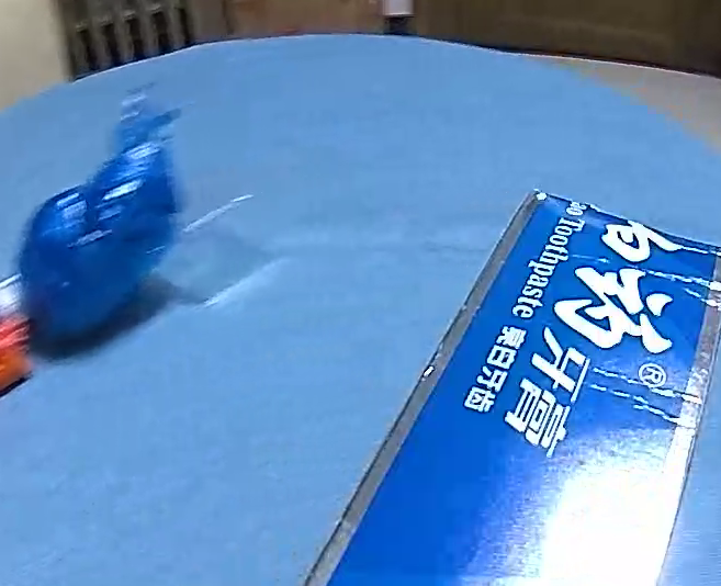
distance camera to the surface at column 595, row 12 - 234 cm
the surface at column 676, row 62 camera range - 237 cm
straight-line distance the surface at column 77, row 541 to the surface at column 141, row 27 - 208 cm
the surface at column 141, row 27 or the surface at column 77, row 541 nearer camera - the surface at column 77, row 541
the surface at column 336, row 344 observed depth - 30 cm
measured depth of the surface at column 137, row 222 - 29 cm
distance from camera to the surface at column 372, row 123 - 49 cm
